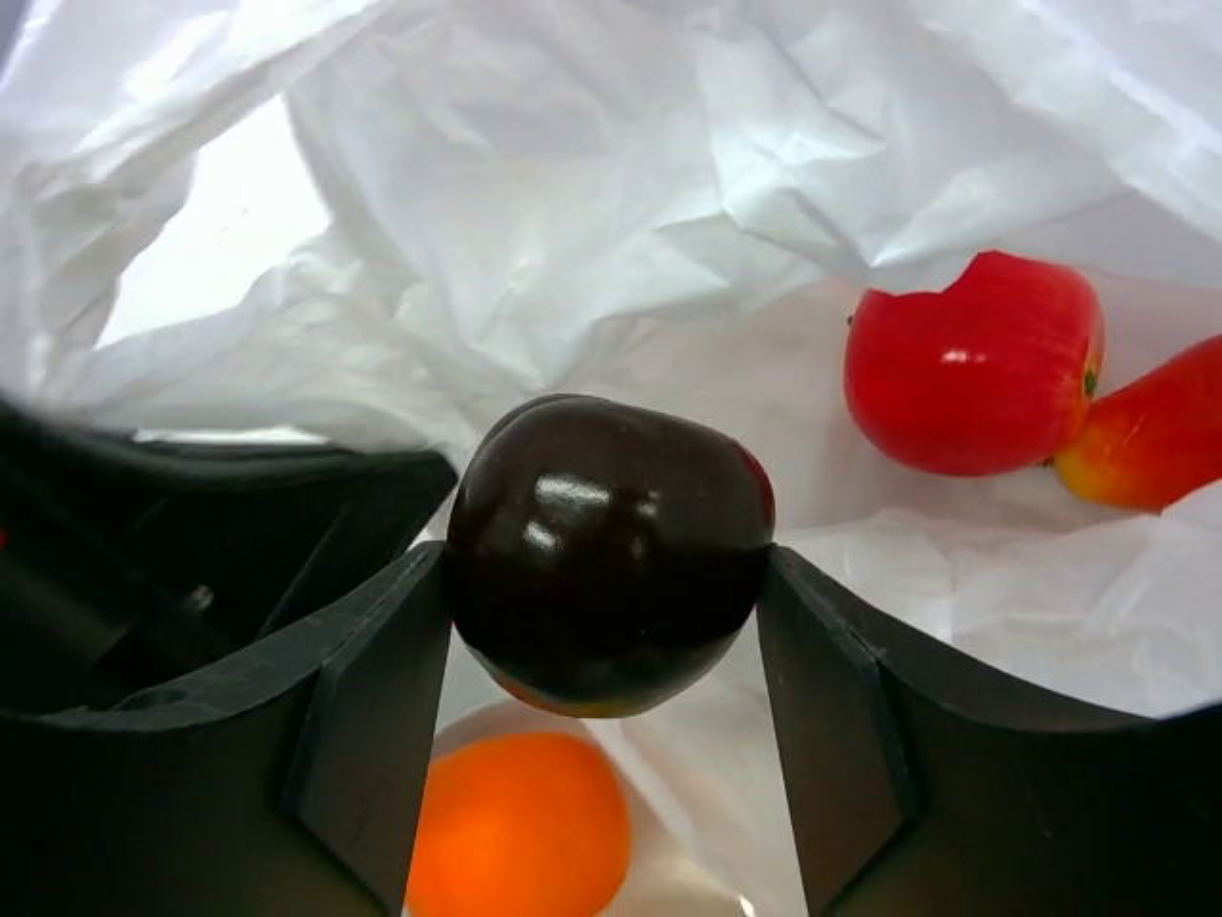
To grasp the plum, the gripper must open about 5.8 cm.
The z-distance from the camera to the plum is 12.4 cm.
